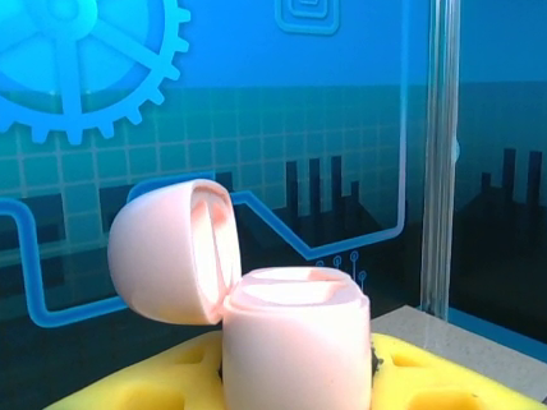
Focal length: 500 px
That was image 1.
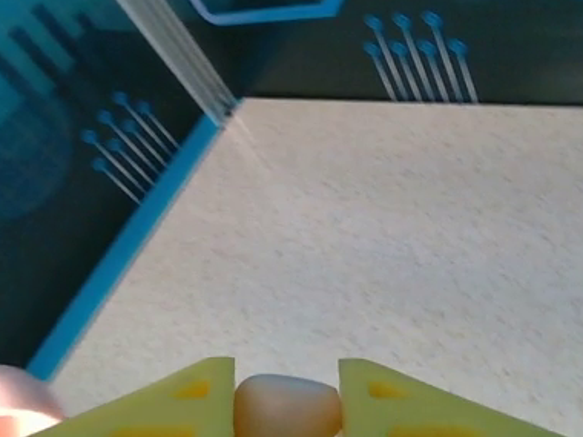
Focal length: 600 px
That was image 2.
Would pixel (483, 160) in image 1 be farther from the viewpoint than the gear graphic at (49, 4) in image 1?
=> yes
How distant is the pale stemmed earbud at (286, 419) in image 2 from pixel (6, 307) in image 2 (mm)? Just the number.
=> 779
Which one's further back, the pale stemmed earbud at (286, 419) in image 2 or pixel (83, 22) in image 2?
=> pixel (83, 22) in image 2
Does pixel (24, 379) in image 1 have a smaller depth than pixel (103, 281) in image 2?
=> yes
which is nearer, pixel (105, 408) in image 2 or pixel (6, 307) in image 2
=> pixel (105, 408) in image 2
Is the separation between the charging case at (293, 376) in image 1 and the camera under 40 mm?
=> no
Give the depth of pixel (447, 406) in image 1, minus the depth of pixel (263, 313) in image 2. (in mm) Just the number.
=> -599
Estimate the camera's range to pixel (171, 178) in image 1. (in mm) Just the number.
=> 625
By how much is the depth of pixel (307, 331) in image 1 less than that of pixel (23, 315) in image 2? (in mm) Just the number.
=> 730
